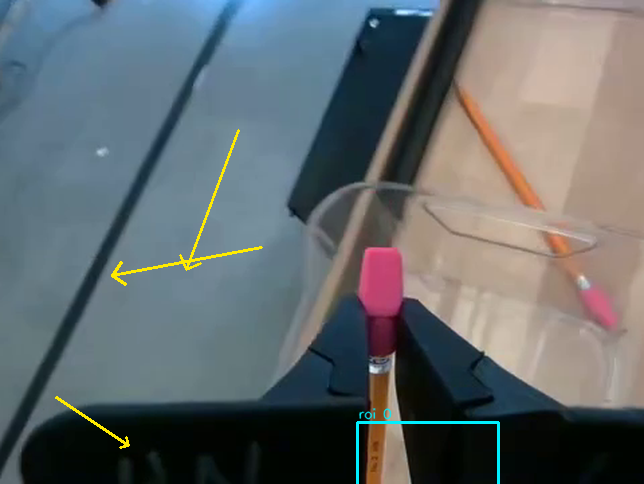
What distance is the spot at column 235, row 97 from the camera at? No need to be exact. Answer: 5 feet.
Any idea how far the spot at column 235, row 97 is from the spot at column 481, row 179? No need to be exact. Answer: 5 feet.
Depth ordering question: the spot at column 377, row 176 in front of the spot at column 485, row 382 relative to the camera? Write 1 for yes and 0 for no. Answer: 0
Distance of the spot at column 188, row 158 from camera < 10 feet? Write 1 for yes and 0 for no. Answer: 1
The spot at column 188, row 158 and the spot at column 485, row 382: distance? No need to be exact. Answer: 5 feet.
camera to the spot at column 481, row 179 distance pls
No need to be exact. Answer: 1 foot.
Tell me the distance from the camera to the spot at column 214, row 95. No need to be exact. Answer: 5 feet.
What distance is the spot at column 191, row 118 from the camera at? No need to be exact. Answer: 5 feet.
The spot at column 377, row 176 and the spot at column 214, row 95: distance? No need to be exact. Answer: 5 feet.
